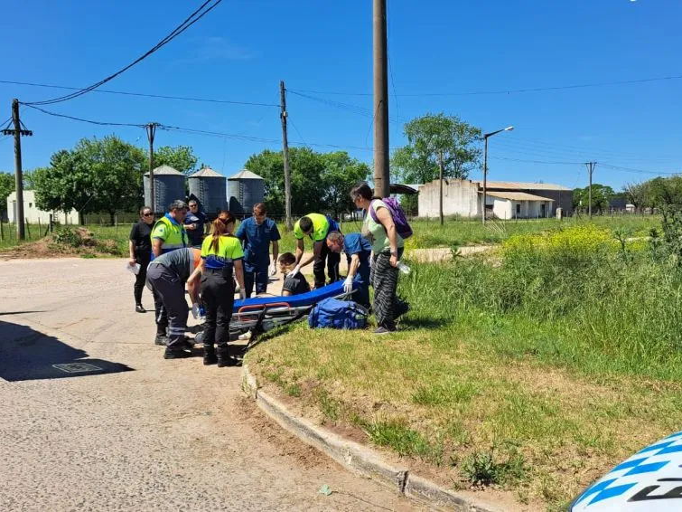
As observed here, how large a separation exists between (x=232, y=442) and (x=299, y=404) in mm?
688

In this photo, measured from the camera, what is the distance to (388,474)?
3.90 m

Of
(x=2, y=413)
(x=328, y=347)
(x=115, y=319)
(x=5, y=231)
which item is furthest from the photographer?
(x=5, y=231)

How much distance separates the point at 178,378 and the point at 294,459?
2534 millimetres

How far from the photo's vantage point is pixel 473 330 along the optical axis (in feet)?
23.5

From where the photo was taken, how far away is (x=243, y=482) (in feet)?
12.9

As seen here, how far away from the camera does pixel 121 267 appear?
2018 cm

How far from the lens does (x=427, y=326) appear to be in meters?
7.46

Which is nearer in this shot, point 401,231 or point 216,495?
point 216,495

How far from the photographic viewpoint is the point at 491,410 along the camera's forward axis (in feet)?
14.7

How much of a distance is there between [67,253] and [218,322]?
67.0ft

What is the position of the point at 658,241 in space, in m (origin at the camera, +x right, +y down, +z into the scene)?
(5.38, -0.24, 10.64)

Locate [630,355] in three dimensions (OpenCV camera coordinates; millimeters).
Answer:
(2840, 980, 6147)

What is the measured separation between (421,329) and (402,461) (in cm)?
332

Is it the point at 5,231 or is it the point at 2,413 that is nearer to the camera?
the point at 2,413

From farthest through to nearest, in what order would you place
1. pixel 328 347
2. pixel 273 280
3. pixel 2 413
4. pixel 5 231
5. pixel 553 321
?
pixel 5 231, pixel 273 280, pixel 553 321, pixel 328 347, pixel 2 413

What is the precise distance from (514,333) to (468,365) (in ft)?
5.15

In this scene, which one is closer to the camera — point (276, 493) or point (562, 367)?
point (276, 493)

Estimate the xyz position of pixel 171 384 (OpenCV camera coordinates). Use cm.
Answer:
(-176, 132, 622)

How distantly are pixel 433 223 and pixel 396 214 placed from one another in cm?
4504

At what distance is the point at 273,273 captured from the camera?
14.6 m

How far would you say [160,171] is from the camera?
43.6 metres

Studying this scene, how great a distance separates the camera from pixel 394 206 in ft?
23.4
